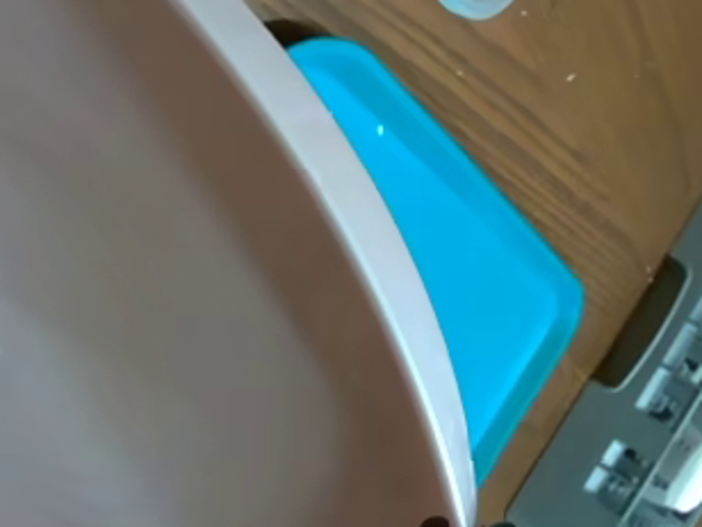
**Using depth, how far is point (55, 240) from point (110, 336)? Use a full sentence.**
Going straight from point (55, 240) to point (110, 336) covers 1.7 cm.

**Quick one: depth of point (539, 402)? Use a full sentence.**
From the look of it, point (539, 402) is 65.6 cm from the camera.

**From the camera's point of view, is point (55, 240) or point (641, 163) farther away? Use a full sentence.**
Looking at point (641, 163) and point (55, 240), the one further back is point (641, 163).

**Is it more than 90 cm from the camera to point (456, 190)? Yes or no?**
no

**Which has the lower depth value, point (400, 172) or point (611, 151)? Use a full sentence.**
Depth-wise, of point (400, 172) and point (611, 151), the nearer is point (400, 172).

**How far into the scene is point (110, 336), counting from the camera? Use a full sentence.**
Point (110, 336) is at a depth of 12.7 cm.

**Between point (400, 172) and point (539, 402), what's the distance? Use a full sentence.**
The 3D distance between point (400, 172) and point (539, 402) comes to 35.9 cm.

